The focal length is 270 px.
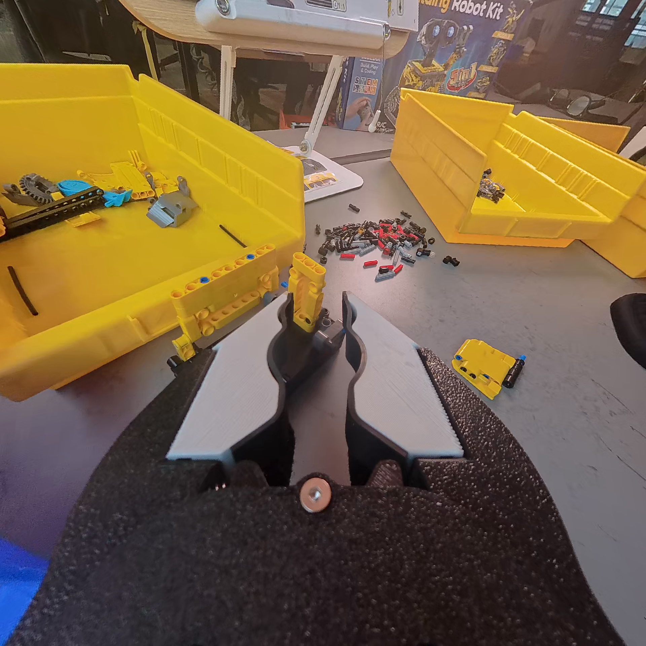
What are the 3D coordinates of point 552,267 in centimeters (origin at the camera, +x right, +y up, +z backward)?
(29.4, 7.1, -34.7)

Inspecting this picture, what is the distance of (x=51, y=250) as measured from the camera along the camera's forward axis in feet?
0.79

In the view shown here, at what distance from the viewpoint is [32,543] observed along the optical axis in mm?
127

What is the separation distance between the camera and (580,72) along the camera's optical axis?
2.889ft

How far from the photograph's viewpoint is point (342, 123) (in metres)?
0.58

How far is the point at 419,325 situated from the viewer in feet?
0.82

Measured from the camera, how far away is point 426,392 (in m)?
0.08

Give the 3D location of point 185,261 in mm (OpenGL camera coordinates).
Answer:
(-131, 59, -258)

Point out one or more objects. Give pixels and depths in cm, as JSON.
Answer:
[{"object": "black pin", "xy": [452, 261], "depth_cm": 31.9}, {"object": "yellow beam assembly", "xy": [223, 293], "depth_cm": 16.4}, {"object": "toy box", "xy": [454, 52], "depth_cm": 52.4}, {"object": "big yellow bin", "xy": [216, 164], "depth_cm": 26.3}, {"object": "grey table", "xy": [472, 307], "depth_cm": 27.7}]

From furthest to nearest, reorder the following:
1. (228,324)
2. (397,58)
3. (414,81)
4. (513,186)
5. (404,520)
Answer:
(414,81)
(397,58)
(513,186)
(228,324)
(404,520)

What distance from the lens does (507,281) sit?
315mm

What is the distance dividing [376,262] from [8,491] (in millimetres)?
311

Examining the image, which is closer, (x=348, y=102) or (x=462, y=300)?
(x=462, y=300)

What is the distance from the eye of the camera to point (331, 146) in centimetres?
52.0

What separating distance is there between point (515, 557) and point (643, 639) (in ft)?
0.64

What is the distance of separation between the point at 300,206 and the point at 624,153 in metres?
0.54

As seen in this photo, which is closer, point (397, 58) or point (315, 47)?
point (315, 47)

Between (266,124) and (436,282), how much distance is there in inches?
100.17
